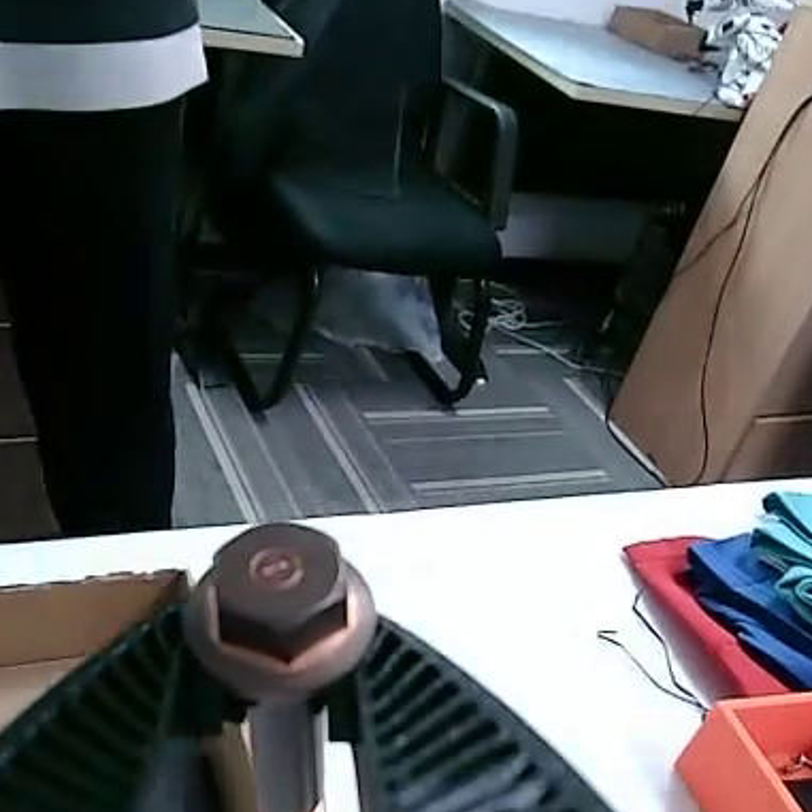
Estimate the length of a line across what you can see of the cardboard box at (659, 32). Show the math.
Physical size: about 21.5 cm
Opposite edges: (612, 16), (701, 46)
Size in pixels = sqrt((701 - 612)^2 + (46 - 16)^2) = 94 px
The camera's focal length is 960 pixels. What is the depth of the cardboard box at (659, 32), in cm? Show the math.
Depth = focal length * physical size / size in pixels = 960 * 21.5 / 94 = 219.6 cm
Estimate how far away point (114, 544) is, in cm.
51.8
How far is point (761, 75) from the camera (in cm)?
183.9
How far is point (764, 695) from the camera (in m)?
0.506
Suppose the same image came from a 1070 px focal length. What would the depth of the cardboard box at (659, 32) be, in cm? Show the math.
Depth = focal length * physical size / size in pixels = 1070 * 21.5 / 94 = 244.7 cm
